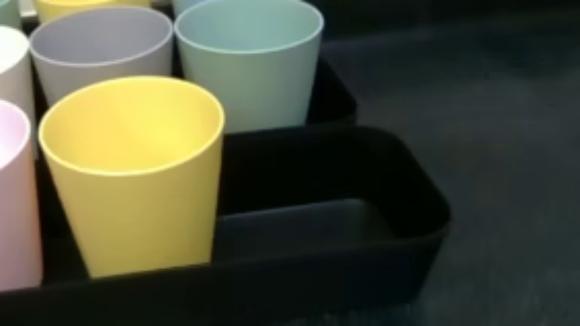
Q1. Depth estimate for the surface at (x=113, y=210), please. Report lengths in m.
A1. 0.236 m

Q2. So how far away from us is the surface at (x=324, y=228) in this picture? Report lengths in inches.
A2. 13.4 in

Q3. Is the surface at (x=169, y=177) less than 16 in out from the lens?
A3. Yes

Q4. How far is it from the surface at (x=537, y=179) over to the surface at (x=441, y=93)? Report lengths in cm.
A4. 10.2 cm

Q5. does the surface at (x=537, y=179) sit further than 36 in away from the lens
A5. No

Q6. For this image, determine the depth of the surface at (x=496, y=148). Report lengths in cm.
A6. 40.8 cm

